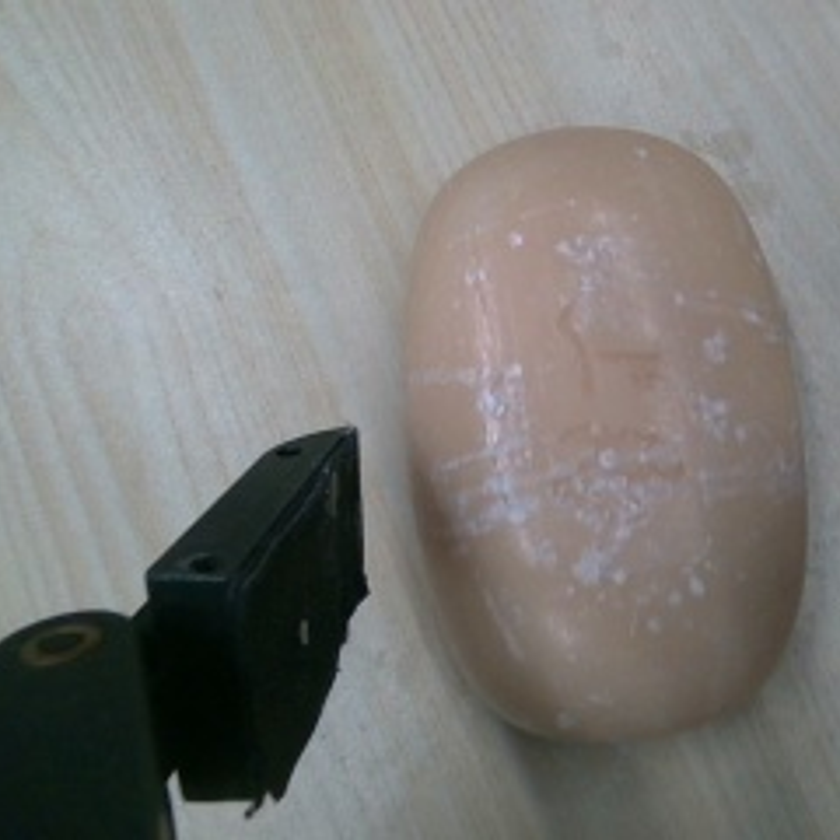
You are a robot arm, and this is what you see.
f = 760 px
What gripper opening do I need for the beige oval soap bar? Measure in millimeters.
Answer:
56 mm
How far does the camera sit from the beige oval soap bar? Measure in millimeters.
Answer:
105 mm
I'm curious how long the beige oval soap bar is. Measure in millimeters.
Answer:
91 mm
